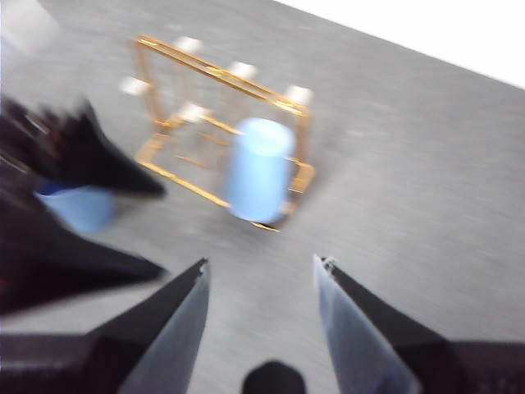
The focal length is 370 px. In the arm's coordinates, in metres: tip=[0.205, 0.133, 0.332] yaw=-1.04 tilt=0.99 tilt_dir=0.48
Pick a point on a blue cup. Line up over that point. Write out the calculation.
Blue cup: pixel (259, 171)
Where the gripper would land: below the image
Error right in the image: about 0.006 m
Error up in the image: about 0.194 m
Image right, in the arm's axes = (cos(yaw), sin(yaw)) = (cos(-1.04), sin(-1.04)) = (0.506, -0.862)
Image up, in the arm's axes = (-sin(yaw), cos(yaw)) = (0.862, 0.506)
Move = error right * image right + error up * image up = 0.006 * (0.506, -0.862) + 0.194 * (0.862, 0.506) = (0.170, 0.093) m
Target = tip + move = (0.205, 0.133) + (0.170, 0.093) = (0.375, 0.226) m
Distance to move = sqrt(0.170^2 + 0.093^2) = 0.194 m
Lined up before the move (within 0.02 m)? 0.194 >= 0.02, so no
